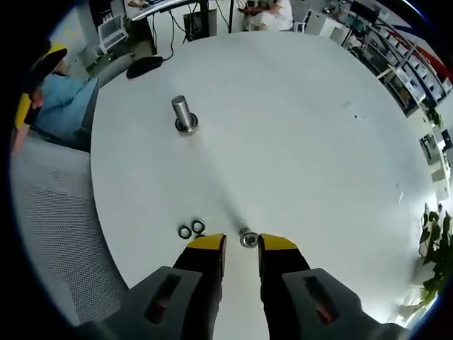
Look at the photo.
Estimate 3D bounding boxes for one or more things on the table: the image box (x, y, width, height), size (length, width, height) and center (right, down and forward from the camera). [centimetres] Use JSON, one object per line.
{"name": "silver metal bolt", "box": [172, 95, 26, 39], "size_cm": [3.4, 2.7, 7.1], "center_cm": [-6.2, -7.5, 20.4]}

